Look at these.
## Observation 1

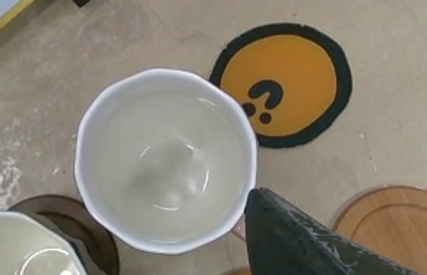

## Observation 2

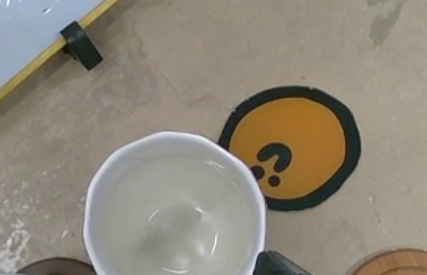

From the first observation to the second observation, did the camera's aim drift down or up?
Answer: Up
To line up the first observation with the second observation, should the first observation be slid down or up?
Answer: Down
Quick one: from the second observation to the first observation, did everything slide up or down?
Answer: Up
